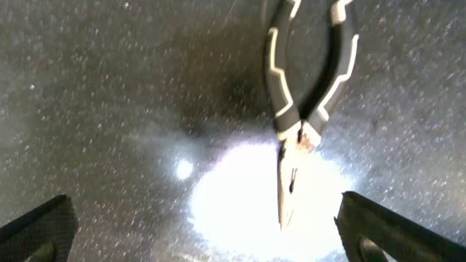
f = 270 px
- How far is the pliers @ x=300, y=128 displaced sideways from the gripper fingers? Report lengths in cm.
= right: 6.6
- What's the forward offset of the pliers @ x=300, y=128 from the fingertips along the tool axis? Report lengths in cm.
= 9.5
